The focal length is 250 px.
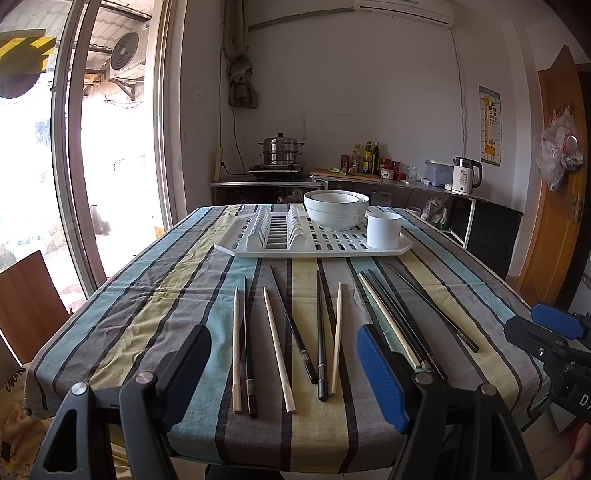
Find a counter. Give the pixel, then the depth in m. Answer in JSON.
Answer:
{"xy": [365, 179], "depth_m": 1.377}

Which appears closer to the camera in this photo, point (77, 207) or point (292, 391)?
point (292, 391)

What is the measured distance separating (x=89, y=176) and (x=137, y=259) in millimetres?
2964

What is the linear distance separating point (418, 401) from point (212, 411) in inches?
6.52

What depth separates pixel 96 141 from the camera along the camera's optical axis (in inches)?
79.26

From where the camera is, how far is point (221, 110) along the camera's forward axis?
59.34 inches

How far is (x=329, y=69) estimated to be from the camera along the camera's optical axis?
1571mm

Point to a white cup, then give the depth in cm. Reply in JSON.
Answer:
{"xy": [383, 229], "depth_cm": 43.9}

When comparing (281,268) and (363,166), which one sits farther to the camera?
(363,166)

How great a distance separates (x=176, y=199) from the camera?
1.306 m

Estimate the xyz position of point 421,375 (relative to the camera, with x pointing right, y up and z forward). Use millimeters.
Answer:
(46, -47, 70)

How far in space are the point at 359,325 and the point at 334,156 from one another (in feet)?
5.598

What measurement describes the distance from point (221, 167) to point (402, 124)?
4.495 feet

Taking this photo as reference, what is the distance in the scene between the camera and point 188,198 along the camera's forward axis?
132.5 cm

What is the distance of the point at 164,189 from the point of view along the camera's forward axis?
1248 mm

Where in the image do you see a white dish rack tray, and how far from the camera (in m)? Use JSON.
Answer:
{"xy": [313, 244], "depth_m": 0.479}

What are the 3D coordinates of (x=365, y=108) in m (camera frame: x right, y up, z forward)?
(0.539, 1.005, 1.629)

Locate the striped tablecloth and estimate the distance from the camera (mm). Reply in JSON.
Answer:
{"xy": [158, 307], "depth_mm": 282}

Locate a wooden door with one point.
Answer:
[554, 188]

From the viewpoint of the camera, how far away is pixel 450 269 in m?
0.405

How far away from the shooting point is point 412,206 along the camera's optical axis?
1.810 m

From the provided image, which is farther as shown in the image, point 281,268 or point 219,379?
point 281,268
